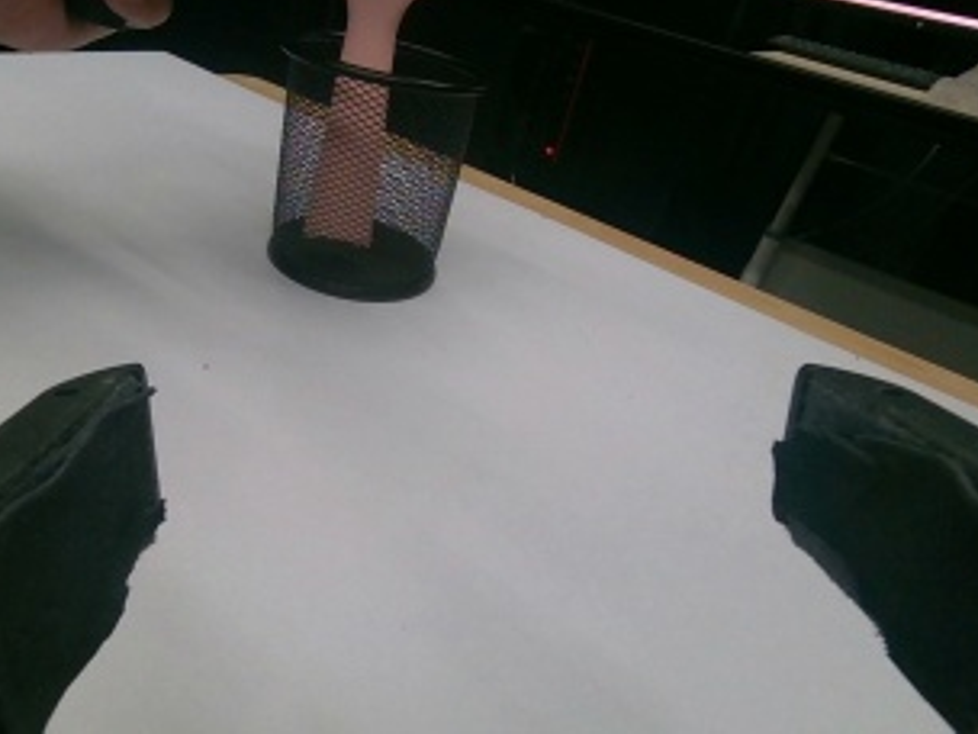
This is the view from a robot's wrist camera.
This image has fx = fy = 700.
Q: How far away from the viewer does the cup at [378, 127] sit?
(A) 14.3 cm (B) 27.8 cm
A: B
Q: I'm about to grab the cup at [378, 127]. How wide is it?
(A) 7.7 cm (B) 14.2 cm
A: A
